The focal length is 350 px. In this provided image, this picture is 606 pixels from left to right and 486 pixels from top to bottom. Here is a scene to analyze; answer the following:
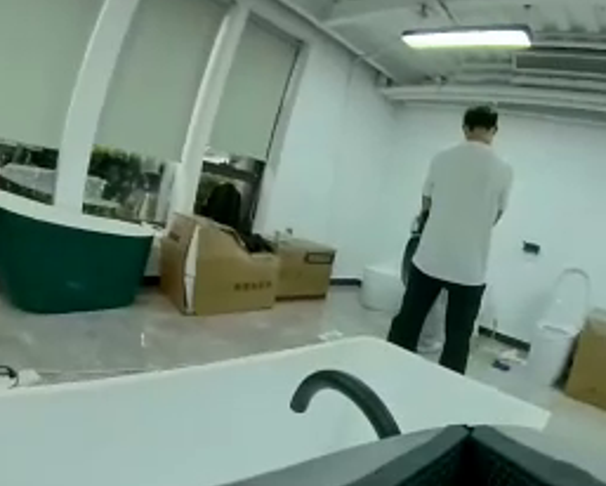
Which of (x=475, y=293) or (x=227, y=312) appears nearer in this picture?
(x=475, y=293)

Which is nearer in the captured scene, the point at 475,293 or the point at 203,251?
the point at 475,293

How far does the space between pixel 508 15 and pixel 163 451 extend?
3255 mm

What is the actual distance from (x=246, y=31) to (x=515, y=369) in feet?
12.413

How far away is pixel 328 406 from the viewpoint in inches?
45.67

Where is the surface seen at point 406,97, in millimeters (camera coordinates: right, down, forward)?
(1082, -1682, 3835)

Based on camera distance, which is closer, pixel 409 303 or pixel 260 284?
pixel 409 303

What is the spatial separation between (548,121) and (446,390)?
3097 mm

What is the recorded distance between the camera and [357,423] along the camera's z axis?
116.4cm

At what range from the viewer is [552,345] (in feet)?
6.830

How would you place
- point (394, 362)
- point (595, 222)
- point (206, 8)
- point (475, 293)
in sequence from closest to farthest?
point (394, 362)
point (475, 293)
point (595, 222)
point (206, 8)

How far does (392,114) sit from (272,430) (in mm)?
4098

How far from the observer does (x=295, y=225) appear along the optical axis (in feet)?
12.916

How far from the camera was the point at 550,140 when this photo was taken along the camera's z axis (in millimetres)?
2776

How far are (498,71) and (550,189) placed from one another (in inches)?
51.86

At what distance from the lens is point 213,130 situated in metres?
3.367

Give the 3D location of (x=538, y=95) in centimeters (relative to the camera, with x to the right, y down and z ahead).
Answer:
(196.1, -137.9, 253.9)

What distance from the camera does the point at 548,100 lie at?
250.6 centimetres

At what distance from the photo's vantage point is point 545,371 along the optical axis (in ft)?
6.896

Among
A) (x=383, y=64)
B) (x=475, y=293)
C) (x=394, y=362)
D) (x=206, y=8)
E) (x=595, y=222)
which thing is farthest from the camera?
(x=383, y=64)

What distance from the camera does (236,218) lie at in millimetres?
3616

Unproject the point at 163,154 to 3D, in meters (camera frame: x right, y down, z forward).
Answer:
(-1.206, -0.732, 3.204)

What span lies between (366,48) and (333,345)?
11.332 ft
